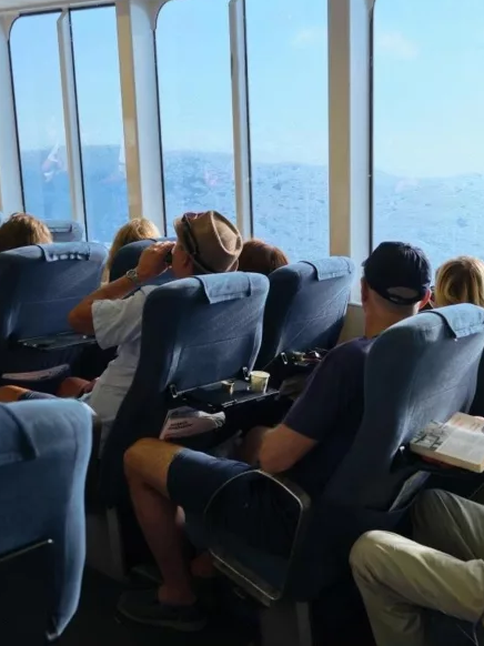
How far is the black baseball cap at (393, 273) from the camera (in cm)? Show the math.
Edge pixels: (363, 274), (432, 274)
Physical span ~ 19.6 cm
Apparent span = 432 - 363 = 69 px
Focal length ~ 750 px
Depth = focal length * physical span / apparent span = 750 * 19.6 / 69 = 213.0 cm
